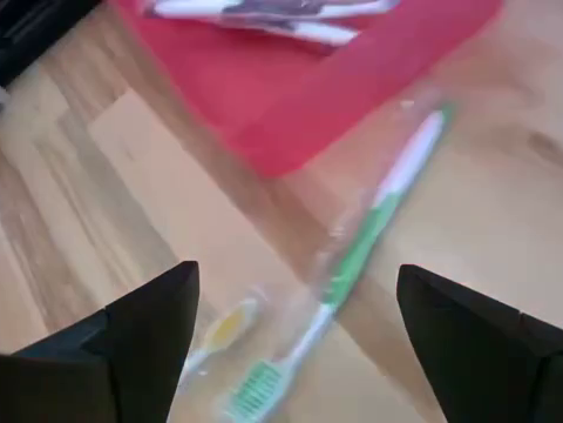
TCP correction for the toothbrush at (255, 401) (meters; count right and up as positive): -0.014, -0.087
forward reach from the gripper tips to the toothbrush at (255, 401) (meters): 0.038
gripper move toward the red tray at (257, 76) (meters; positive means right and up and forward): -0.015, 0.051, 0.158
